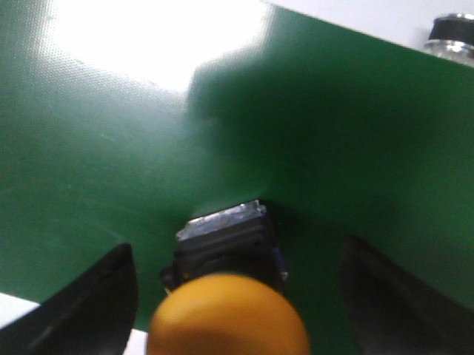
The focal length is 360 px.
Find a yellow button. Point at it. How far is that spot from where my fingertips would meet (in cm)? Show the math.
Where the fingertips would meet: pixel (241, 268), depth ~ 11.7 cm
Yellow button: pixel (219, 314), depth ~ 8.6 cm
Forward = object depth - fingertip depth = 8.6 - 11.7 = -3.1 cm
Right of the fingertips ~ -0.5 cm
Down from the fingertips ~ 0.2 cm
Distance = sqrt(forward**2 + right**2 + down**2) = sqrt((-3.1)**2 + (-0.5)**2 + 0.2**2) = 3.1 cm
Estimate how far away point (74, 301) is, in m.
0.080
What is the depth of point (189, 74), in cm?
13.7
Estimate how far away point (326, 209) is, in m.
0.150
